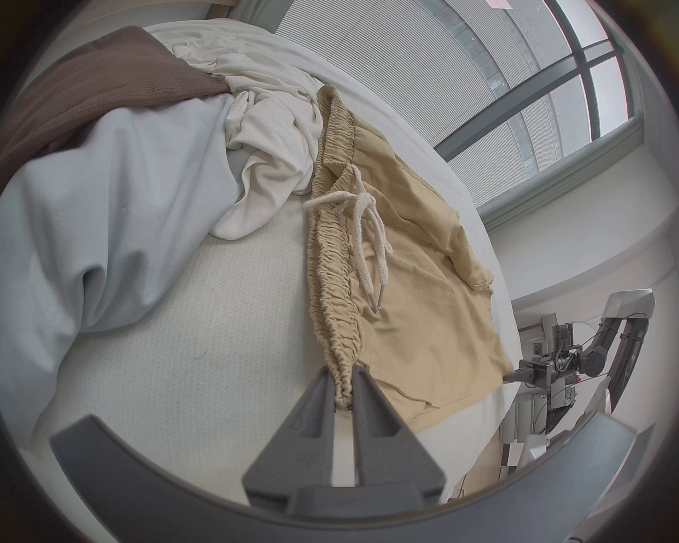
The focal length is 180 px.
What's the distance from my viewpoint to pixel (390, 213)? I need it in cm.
18.4

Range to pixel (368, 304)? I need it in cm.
13.4

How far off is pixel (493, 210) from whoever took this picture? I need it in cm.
131.4

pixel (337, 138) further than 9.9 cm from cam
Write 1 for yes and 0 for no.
1

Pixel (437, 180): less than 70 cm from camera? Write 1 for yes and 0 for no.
1

